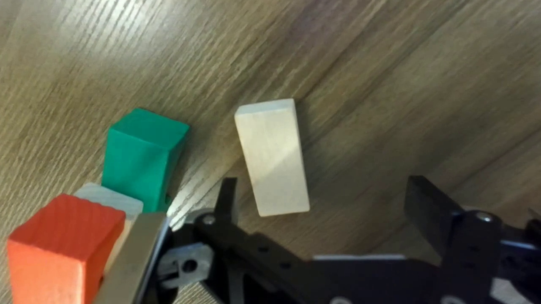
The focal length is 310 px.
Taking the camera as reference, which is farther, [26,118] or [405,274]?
[26,118]

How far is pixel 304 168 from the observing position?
0.17 meters

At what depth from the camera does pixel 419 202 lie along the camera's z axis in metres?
0.14

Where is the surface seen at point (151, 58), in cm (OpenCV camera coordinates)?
(-5.8, -4.6, 15.1)

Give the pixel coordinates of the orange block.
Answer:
[63,249]

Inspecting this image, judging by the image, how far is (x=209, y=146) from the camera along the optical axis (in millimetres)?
170

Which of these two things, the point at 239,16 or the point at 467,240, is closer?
the point at 467,240

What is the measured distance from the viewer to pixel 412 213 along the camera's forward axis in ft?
0.50

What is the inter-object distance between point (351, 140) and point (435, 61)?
53 millimetres

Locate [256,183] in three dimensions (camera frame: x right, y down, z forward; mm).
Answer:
(-7, 15, 160)

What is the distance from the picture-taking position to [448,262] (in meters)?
0.08

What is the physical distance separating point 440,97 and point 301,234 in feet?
0.36

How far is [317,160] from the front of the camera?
17.0 centimetres

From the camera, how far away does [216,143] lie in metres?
0.17

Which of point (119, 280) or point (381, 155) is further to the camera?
point (381, 155)

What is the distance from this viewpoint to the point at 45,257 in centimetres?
11.1

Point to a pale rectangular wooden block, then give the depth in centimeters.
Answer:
(274, 161), 15.3 centimeters

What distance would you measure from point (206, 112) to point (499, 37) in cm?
14.0
